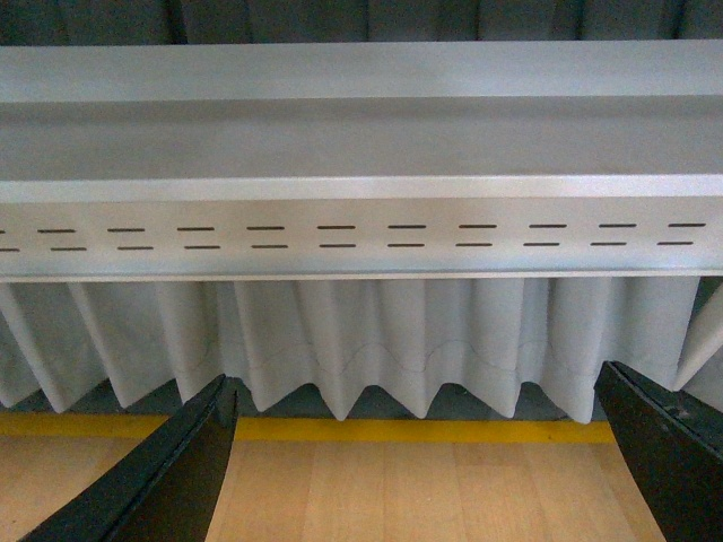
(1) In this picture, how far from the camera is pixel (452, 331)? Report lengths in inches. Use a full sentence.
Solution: Pixel (452, 331) has a depth from the camera of 29.2 in.
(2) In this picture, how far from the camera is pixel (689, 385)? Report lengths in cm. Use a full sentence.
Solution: The estimated depth of pixel (689, 385) from the camera is 67.3 cm.
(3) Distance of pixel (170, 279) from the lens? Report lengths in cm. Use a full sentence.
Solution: The distance from the camera to pixel (170, 279) is 72.7 cm.
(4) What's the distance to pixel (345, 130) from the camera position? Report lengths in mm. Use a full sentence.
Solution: Seen from the camera, pixel (345, 130) lies at a depth of 490 mm.
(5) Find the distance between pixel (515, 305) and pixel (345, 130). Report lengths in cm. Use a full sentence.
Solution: From pixel (515, 305) to pixel (345, 130) it is 43.0 cm.
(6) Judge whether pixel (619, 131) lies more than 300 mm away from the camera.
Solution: yes
